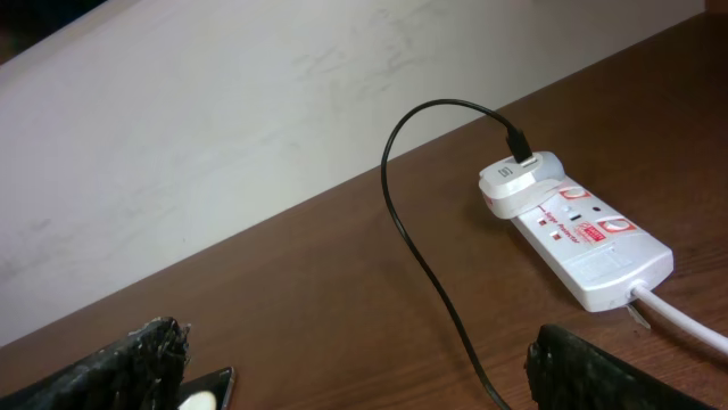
[request] how far sideways is the white power strip at (605, 256) from the tool tip
Report lengths in mm.
[reply] Right by 172mm.
[request] Do I correct left or right to get aligned with the white plug at (516, 183)?
[reply] Right.
[request] How far ahead, along the approach direction, is the phone at (206, 392) from the gripper fingers? Report lengths in mm.
[reply] 174mm.
[request] In which direction and by how much should the end effector translate sideways to align with the phone at (206, 392)? Report lengths in mm.
[reply] Left by 151mm.
[request] you need to point at the phone at (206, 392) - up or down in your camera picture?
[reply] Down.
[request] What is the distance between the camera and the white power strip at (605, 256)? Report lengths in mm.
[reply] 259mm.
[request] From the tips of the fingers, how far forward along the approach axis is the white plug at (516, 183)? Report lengths in mm.
[reply] 230mm.
